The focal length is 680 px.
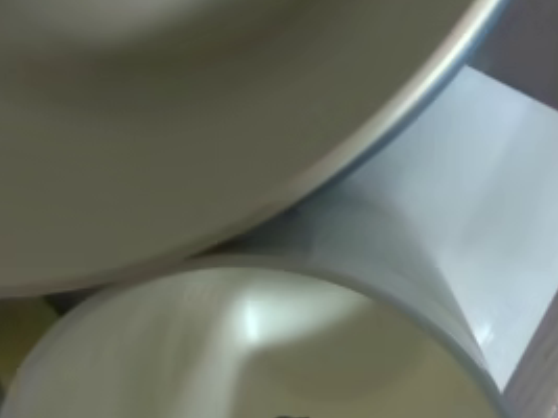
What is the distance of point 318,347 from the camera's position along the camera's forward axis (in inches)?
6.64

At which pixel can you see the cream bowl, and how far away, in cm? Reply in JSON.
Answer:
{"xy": [126, 21], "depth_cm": 18.2}

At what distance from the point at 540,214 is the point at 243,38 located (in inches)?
3.47

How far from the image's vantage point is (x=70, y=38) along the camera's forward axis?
0.598ft

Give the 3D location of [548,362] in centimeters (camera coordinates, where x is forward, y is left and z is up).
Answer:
(17.6, -7.4, -4.3)

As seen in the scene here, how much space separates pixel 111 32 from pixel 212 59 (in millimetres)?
31

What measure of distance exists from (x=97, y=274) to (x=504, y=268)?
11.2 cm

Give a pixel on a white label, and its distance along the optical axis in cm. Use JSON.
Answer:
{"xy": [523, 210], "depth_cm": 17.4}

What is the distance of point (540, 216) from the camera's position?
0.567ft

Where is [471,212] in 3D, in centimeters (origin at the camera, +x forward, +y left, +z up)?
(17.7, -5.2, -0.1)

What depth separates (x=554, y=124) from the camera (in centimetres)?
16.9

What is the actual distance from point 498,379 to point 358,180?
0.067m

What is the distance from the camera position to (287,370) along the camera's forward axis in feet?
0.553

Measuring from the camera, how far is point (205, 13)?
176mm

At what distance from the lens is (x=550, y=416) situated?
178 mm

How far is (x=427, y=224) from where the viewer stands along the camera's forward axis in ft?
0.592

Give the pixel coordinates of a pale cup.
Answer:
[168,398]
